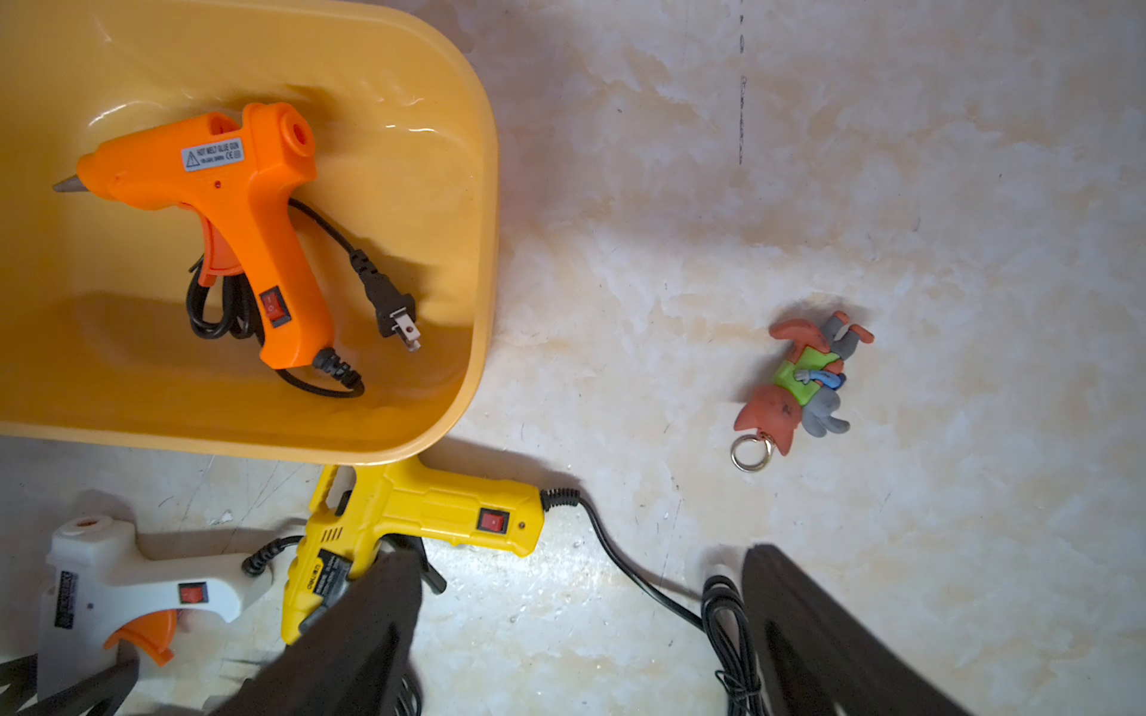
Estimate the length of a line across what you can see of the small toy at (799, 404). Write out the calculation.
True size ≈ 7.8 cm
Edges: (781, 454), (833, 313)
Size in the image = √((833 − 781)² + (454 − 313)²) = 150 px
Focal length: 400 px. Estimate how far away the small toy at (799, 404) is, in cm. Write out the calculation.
Distance = focal length × true size / size in the image = 400 × 7.8 / 150 = 20.8 cm
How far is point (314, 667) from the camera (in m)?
0.062
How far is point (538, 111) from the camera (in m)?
0.219
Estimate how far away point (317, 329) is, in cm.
19.1
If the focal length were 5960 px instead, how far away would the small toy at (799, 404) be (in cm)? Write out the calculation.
Distance = focal length × true size / size in the image = 5960 × 7.8 / 150 = 309.9 cm
